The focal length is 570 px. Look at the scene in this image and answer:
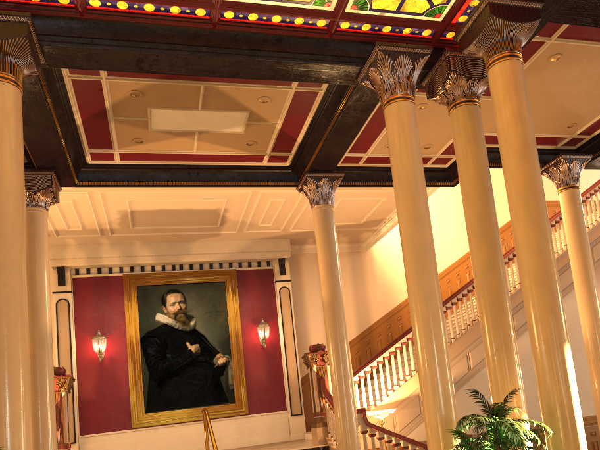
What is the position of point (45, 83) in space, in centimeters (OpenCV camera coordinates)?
(-277, -148, 679)

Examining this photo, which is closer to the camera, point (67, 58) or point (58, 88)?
point (67, 58)

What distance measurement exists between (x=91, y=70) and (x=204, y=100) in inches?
64.5

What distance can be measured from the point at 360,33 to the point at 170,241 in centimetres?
784

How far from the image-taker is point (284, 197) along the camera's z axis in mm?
11484

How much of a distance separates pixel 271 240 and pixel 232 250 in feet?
3.17

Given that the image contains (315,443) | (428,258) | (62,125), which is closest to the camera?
(428,258)

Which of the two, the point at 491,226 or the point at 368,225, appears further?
the point at 368,225

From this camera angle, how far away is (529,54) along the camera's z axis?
7.53 meters

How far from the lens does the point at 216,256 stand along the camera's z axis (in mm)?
13468

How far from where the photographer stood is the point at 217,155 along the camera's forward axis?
9.29 meters

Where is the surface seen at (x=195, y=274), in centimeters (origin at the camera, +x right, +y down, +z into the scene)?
(-243, 117, 1353)

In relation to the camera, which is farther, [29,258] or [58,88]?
[29,258]

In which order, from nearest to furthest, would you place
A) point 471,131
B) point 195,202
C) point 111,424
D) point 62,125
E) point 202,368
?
point 471,131
point 62,125
point 195,202
point 111,424
point 202,368

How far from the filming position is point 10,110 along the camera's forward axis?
5517 mm

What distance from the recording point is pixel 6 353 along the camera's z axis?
188 inches

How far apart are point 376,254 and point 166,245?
5366 millimetres

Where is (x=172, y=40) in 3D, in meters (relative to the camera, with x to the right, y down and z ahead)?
(-1.32, -1.83, 6.36)

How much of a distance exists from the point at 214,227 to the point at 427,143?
17.1 feet

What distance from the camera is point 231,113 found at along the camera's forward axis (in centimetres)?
817

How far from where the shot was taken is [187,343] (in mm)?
12982

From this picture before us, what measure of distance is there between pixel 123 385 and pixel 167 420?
1.24m

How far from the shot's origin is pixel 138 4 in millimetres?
6114
